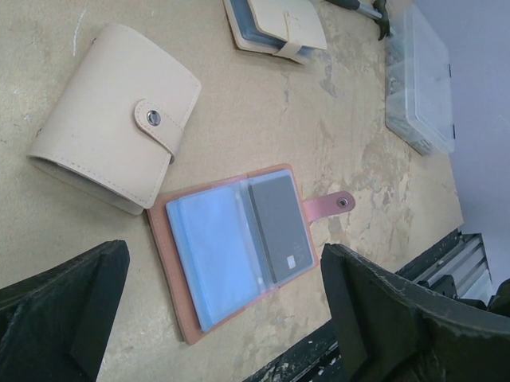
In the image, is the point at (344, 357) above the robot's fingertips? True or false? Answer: false
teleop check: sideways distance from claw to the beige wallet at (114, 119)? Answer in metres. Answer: left by 0.067 m
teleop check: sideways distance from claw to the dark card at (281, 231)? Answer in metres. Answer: right by 0.043 m
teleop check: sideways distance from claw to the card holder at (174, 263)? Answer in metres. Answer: left by 0.039 m
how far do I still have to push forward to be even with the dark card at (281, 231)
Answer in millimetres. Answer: 97 mm
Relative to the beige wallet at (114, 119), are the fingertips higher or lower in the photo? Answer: lower
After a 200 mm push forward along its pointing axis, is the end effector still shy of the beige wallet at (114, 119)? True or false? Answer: false
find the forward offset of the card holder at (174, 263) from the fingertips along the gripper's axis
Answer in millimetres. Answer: 41 mm
